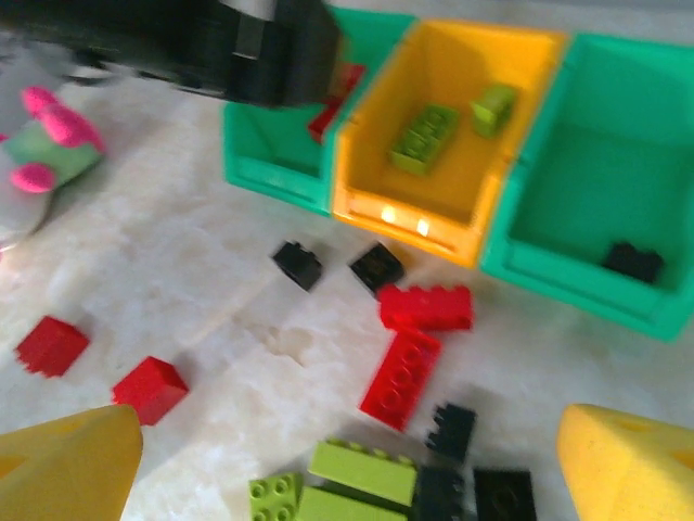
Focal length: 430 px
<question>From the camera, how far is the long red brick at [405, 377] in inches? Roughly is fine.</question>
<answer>Maybe 11 inches.</answer>
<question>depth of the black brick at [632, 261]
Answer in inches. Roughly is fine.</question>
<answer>Close to 11 inches.</answer>
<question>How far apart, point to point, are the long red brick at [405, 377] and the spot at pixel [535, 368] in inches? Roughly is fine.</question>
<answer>3 inches or so.</answer>
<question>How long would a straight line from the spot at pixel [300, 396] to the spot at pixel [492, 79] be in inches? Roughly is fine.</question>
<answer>Approximately 12 inches.</answer>
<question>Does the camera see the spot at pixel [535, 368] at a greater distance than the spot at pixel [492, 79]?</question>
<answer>Nope</answer>
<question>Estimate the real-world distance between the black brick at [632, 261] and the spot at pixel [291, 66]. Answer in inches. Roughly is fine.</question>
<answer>I'd say 9 inches.</answer>
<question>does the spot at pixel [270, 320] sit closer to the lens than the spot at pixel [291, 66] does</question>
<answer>Nope</answer>
